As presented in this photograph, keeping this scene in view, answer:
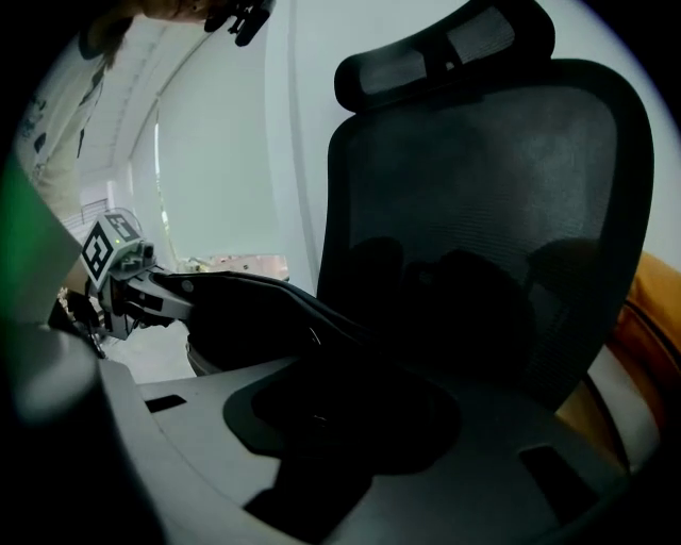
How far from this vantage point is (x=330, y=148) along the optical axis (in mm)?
340

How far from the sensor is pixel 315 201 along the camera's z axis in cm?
44.3

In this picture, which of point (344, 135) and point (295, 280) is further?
point (295, 280)

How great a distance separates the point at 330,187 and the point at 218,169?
3.499 ft

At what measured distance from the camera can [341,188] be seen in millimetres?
342

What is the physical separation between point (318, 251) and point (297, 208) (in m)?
0.150

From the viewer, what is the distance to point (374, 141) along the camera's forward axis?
10.18 inches

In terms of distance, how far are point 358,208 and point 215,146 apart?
123.5cm

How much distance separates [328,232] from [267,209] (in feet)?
2.266

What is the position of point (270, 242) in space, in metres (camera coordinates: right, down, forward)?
(-0.442, -0.189, 0.920)

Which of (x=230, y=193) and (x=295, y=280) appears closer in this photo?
(x=295, y=280)

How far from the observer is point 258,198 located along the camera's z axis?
83.8 cm

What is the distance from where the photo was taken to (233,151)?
2.435 ft

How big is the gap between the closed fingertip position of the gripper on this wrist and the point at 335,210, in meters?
0.316

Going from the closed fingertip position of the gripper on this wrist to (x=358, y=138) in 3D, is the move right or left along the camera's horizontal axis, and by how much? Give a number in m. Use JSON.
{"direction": "right", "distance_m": 0.038}

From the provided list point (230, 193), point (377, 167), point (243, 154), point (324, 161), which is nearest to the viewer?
point (377, 167)

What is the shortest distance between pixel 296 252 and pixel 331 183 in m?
0.256

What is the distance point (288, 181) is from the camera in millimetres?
436

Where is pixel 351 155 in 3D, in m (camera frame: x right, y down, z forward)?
(0.018, -0.260, 0.310)

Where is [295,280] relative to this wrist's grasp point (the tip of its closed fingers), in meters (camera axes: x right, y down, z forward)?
(-0.167, -0.027, 0.459)

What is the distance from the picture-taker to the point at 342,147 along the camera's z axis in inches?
12.79

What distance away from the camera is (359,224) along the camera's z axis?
0.321 m

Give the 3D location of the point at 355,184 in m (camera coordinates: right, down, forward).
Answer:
(0.026, -0.187, 0.314)

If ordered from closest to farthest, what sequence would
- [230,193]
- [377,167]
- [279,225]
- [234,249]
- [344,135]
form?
1. [377,167]
2. [344,135]
3. [279,225]
4. [230,193]
5. [234,249]

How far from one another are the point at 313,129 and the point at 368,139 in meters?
0.215

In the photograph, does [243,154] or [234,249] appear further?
[234,249]
